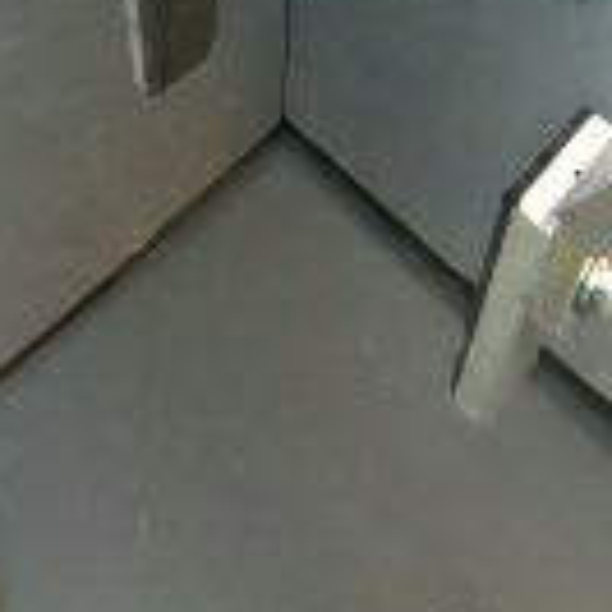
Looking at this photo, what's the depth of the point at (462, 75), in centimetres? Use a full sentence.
In camera coordinates, the point at (462, 75) has a depth of 36.5 centimetres.

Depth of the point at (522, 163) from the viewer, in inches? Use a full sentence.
The range from the camera to the point at (522, 163) is 13.8 inches.

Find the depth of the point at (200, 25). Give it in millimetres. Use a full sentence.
The point at (200, 25) appears at a camera distance of 180 millimetres.

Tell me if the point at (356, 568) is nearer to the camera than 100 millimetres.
no

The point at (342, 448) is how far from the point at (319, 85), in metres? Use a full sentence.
The real-world distance between the point at (319, 85) and the point at (342, 448) is approximately 0.160 metres.

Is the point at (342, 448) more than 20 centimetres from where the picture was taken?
yes

